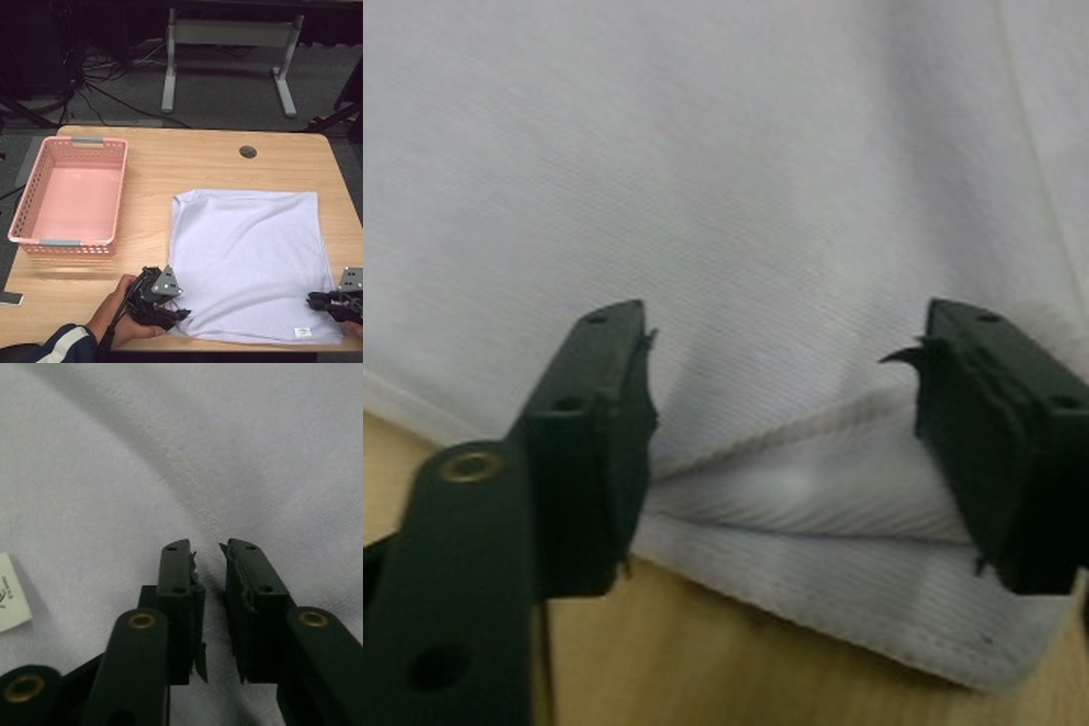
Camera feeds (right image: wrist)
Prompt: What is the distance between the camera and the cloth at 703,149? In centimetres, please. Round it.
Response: 13cm.

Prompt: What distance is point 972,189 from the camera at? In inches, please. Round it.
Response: 5in.

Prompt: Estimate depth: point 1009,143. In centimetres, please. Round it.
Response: 13cm.

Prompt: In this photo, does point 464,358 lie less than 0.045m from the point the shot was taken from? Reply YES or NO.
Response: NO.

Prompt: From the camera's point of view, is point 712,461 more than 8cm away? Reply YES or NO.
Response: YES.

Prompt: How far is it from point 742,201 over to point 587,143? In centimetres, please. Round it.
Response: 4cm.

